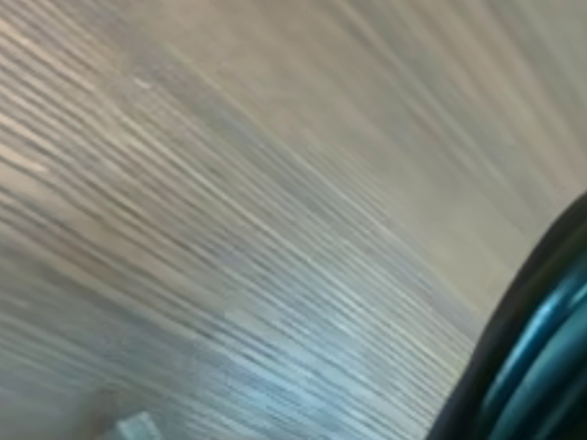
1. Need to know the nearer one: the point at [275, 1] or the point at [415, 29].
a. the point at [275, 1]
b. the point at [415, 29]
a
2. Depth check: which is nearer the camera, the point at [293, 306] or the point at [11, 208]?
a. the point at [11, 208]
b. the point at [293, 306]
a
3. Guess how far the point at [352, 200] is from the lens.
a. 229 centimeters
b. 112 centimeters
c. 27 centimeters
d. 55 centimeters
c
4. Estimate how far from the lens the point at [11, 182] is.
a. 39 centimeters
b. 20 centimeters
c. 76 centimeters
b
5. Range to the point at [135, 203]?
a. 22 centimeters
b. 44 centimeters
a
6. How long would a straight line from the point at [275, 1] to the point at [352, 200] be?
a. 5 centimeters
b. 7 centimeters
b
